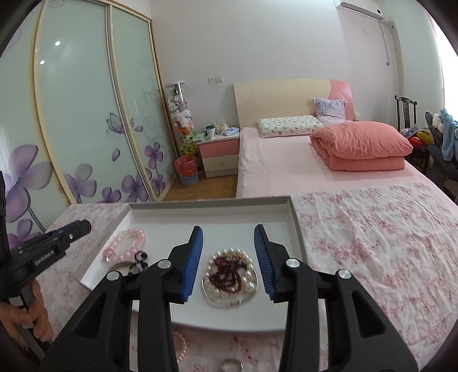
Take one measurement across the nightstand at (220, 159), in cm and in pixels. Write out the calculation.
Real size ≈ 46.2 cm
Endpoints: (217, 135), (222, 175)
Size in pixels = √((222 - 217)² + (175 - 135)²) = 40 px
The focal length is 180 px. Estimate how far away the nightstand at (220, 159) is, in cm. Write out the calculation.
Depth = focal length · real size / size in pixels = 180 · 46.2 / 40 = 207.9 cm
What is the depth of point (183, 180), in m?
1.996
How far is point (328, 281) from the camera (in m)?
0.068
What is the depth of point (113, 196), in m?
1.151
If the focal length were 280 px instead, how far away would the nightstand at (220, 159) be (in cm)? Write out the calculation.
Depth = focal length · real size / size in pixels = 280 · 46.2 / 40 = 323.4 cm
